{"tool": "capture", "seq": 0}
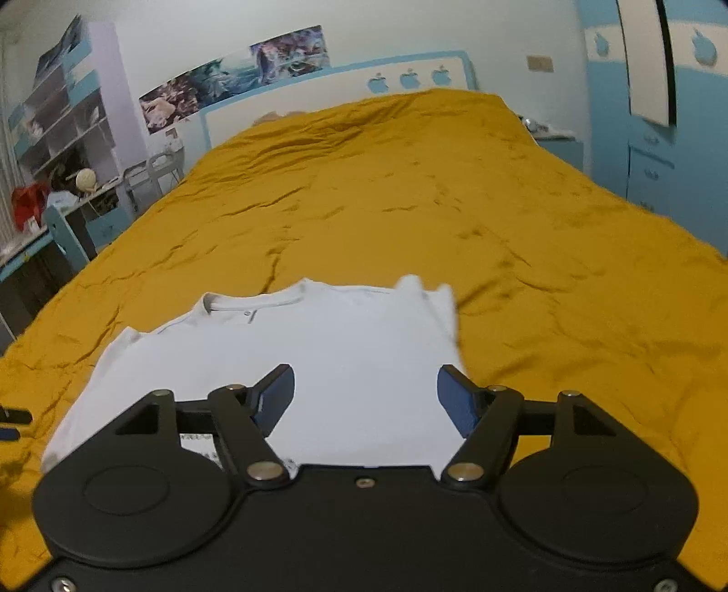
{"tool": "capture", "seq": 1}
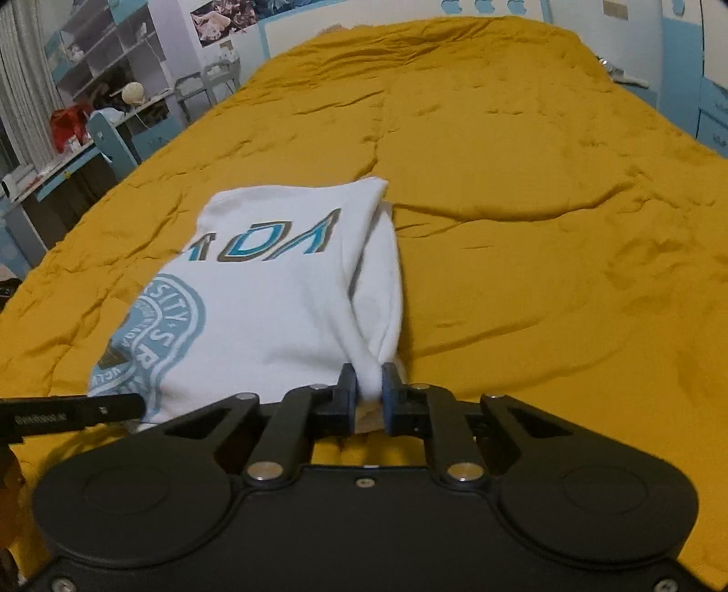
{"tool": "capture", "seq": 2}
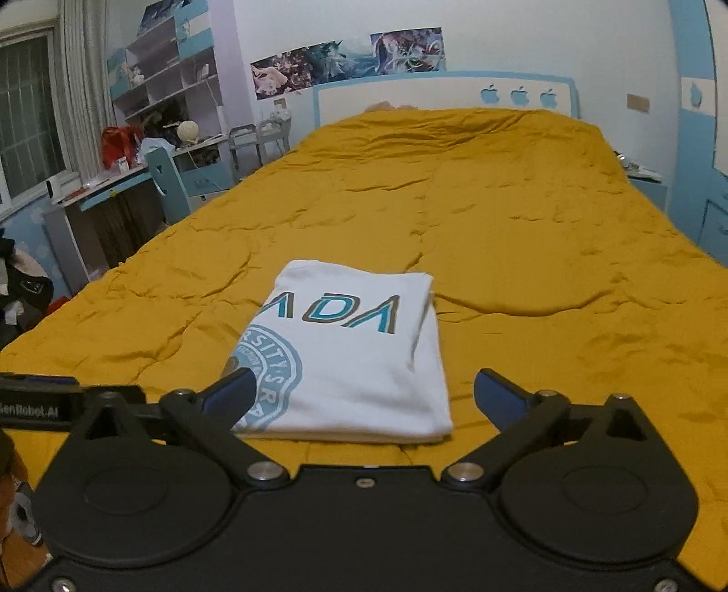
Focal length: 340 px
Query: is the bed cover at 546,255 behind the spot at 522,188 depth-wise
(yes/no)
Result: no
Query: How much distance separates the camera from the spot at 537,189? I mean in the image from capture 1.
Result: 31.8 cm
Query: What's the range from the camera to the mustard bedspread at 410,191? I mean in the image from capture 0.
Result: 71.6 cm
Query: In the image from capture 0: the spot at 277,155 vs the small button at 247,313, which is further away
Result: the spot at 277,155
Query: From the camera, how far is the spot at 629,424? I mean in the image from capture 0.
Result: 18.0 cm
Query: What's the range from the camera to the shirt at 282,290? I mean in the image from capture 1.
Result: 21.1 cm
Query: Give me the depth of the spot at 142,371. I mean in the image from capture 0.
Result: 35.4 cm
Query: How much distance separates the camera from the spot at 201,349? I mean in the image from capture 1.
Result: 18.9 cm
